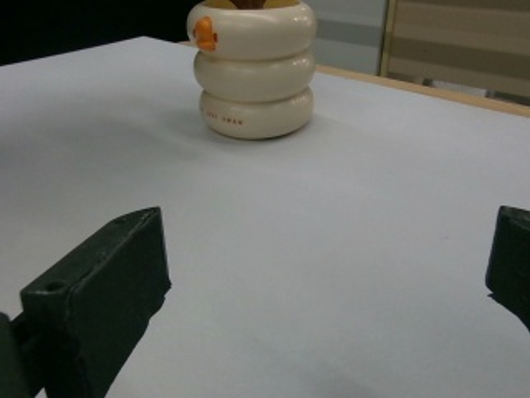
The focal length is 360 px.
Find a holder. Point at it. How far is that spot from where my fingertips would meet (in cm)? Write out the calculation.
Where the fingertips would meet: at (324, 219), depth ≈ 11.2 cm
Holder: at (252, 70), depth ≈ 26.9 cm
Forward = object depth - fingertip depth = 26.9 - 11.2 = 15.7 cm
Right of the fingertips ≈ -4.1 cm
Down from the fingertips ≈ -10.2 cm
Distance = √(forward² + right² + down²) = √(15.7² + (-4.1)² + (-10.2)²) = 19.2 cm
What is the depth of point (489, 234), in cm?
20.9
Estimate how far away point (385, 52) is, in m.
1.442
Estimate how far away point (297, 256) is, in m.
0.195
